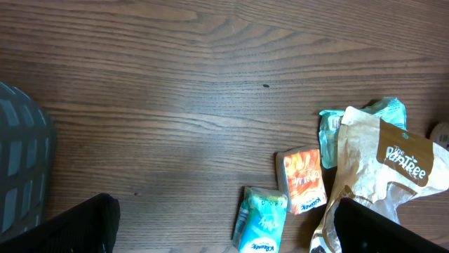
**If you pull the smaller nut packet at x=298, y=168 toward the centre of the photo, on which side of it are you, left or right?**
Left

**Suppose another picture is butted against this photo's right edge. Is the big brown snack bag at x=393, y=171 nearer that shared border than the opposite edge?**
Yes

